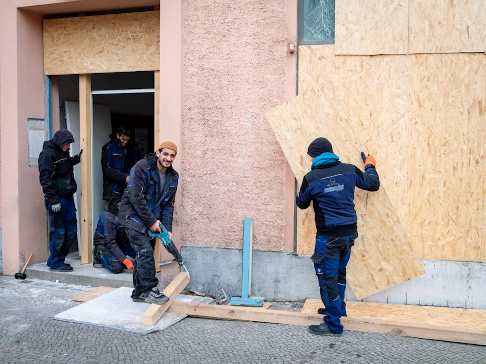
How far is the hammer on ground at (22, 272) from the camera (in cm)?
694.5
